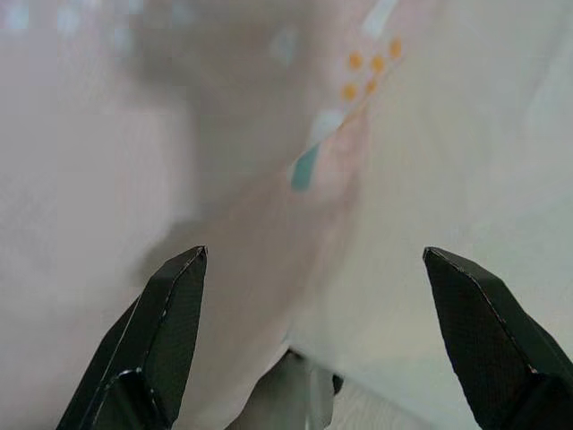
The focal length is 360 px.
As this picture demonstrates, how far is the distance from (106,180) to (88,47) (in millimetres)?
40

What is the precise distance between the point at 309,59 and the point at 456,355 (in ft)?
0.35

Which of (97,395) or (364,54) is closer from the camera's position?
(97,395)

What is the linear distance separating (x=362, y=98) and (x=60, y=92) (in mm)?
116

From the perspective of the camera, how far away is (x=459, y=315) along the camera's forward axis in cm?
9.4

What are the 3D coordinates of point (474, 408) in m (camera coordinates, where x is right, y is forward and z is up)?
(0.044, 0.085, -0.046)

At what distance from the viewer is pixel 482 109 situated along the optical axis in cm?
21.9

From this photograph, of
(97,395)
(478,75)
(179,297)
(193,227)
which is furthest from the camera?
(478,75)

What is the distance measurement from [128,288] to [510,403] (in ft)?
0.38

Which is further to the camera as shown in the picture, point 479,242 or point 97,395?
point 479,242

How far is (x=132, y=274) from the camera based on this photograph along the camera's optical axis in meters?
0.13

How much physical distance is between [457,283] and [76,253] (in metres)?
0.12

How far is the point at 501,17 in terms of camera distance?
0.21 metres

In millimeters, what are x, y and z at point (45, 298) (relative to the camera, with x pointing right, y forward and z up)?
(-81, 121, -29)

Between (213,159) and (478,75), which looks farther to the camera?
(478,75)

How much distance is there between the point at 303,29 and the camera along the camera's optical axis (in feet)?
0.41

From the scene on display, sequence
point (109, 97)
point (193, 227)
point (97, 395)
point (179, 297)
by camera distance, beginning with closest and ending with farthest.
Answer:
point (97, 395)
point (179, 297)
point (109, 97)
point (193, 227)

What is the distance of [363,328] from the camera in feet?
0.79

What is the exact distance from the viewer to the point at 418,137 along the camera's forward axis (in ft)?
0.70

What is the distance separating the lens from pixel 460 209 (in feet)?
0.74

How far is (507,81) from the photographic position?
0.709 ft

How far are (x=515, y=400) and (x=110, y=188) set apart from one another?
12.1cm

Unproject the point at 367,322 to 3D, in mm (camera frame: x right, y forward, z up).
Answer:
(53, 239, -74)
